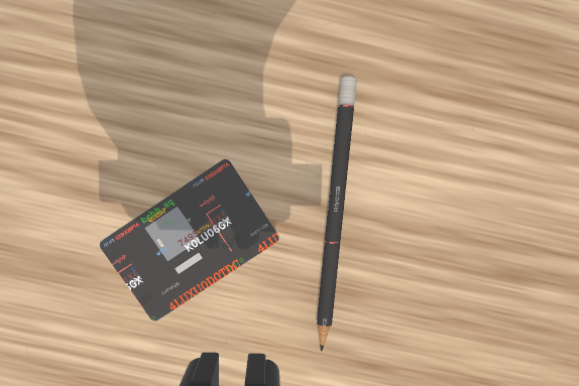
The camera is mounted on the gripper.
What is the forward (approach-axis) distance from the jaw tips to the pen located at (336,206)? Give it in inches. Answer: 4 in
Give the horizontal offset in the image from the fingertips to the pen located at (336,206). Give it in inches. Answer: 2 in to the right
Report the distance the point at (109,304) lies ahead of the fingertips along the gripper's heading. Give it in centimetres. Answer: 11 cm
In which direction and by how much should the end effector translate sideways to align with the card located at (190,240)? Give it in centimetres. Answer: 3 cm to the left
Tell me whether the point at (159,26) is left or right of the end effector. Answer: Left
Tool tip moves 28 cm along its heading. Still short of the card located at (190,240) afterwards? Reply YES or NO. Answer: NO
